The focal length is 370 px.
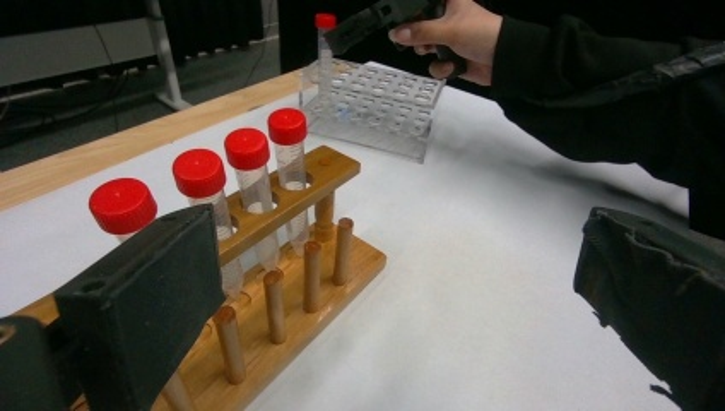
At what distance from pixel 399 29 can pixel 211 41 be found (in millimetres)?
2295

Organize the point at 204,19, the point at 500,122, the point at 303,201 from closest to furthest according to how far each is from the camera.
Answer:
1. the point at 303,201
2. the point at 500,122
3. the point at 204,19

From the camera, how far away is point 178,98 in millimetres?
1721

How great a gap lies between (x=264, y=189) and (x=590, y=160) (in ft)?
1.07

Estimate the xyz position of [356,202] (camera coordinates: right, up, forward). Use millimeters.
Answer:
(-6, 3, 361)

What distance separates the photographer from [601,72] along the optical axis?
31.5 centimetres

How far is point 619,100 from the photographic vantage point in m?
0.32

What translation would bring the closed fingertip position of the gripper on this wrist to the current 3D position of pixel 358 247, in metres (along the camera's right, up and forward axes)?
(-0.013, -0.025, 0.180)

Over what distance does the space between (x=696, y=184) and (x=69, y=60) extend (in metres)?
1.83

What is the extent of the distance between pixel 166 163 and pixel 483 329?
13.23 inches

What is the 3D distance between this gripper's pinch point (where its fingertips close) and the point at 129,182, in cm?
10.6

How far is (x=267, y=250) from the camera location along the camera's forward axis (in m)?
0.24

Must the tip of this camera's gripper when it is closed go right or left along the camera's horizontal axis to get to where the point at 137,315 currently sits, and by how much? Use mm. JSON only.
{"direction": "left", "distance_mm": 45}

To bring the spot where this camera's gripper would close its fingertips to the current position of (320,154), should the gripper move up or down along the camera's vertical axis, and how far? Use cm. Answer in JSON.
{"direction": "up", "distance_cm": 4.3}

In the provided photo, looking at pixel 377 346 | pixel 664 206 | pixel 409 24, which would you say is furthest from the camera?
pixel 664 206

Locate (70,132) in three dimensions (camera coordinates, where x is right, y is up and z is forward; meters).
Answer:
(-1.190, 0.299, 1.502)

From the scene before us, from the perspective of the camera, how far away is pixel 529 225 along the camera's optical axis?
35.7cm

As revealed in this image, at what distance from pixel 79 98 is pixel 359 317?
6.799 feet

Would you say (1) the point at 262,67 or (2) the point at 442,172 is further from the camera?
(1) the point at 262,67

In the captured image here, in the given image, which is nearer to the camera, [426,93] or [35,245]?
[35,245]

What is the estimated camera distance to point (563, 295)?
29.3cm

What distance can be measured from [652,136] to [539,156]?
5.74 inches

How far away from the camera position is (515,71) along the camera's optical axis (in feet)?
1.12

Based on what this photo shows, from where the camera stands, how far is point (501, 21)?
13.45 inches

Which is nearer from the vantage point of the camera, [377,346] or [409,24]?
[377,346]

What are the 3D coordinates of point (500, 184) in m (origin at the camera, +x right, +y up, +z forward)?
(0.150, 0.024, 0.406)

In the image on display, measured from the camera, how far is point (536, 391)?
23.0 centimetres
